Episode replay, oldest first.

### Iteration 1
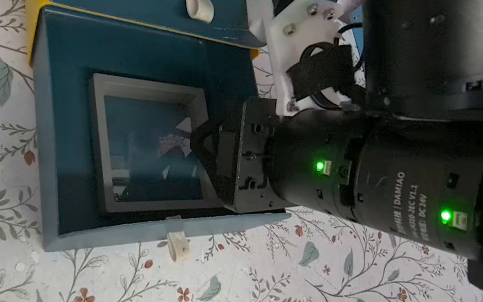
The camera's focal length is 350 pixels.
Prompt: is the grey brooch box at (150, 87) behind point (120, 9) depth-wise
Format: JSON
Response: {"estimate": true}

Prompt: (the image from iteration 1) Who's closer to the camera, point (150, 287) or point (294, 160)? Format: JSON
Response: {"estimate": "point (294, 160)"}

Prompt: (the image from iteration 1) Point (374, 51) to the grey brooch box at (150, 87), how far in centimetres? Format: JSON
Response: {"estimate_cm": 18.8}


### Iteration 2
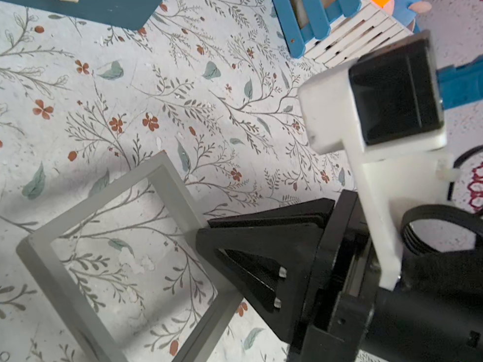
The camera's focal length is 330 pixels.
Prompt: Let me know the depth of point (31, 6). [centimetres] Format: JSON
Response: {"estimate_cm": 23.5}

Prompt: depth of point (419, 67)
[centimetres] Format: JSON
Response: {"estimate_cm": 13.7}

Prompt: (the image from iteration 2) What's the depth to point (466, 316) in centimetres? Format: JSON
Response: {"estimate_cm": 15.9}

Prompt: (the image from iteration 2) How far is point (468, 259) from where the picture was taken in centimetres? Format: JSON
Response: {"estimate_cm": 16.9}

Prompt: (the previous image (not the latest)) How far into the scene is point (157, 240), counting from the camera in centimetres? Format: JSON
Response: {"estimate_cm": 27.6}

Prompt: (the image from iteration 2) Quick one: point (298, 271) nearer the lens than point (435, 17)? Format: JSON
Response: {"estimate": true}

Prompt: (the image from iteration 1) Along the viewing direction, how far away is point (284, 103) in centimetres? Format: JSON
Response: {"estimate_cm": 22.8}

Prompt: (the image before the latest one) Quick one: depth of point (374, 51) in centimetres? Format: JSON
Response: {"estimate_cm": 16.8}

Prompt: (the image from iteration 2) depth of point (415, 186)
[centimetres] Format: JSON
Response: {"estimate_cm": 15.8}

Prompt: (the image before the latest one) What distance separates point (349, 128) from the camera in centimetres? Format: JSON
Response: {"estimate_cm": 20.9}

